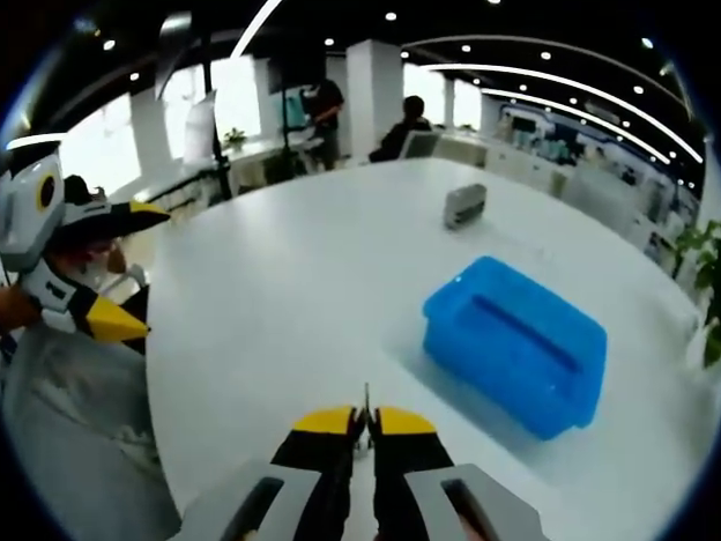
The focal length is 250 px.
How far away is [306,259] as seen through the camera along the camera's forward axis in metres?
0.34

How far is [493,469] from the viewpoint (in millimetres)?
115

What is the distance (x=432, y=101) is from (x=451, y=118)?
1.942ft

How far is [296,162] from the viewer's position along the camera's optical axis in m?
2.01

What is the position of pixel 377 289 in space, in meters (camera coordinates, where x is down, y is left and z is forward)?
(0.022, -0.020, 0.286)

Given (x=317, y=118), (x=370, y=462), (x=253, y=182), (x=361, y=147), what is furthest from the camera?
(x=361, y=147)

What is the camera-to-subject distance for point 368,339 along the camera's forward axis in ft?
0.75

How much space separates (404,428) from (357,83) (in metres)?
4.20

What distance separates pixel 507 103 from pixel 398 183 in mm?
5461

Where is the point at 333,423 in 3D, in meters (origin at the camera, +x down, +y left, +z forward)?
(0.058, 0.011, 0.079)

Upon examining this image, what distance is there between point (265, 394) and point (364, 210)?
1.269 ft

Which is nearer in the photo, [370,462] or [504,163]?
[370,462]

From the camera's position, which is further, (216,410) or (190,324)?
(190,324)

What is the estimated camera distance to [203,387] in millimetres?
177

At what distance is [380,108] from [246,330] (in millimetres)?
3995

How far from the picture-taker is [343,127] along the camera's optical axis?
12.204 ft

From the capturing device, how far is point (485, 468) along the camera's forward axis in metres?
0.12

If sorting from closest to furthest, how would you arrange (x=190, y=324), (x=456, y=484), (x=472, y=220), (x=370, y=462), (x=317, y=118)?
(x=456, y=484)
(x=370, y=462)
(x=190, y=324)
(x=472, y=220)
(x=317, y=118)

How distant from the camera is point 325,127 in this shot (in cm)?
203.0

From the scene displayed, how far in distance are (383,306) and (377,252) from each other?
0.11m

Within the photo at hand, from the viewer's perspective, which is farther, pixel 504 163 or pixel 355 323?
pixel 504 163

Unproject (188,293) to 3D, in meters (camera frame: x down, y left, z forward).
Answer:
(0.029, 0.250, 0.291)

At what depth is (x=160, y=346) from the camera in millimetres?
211
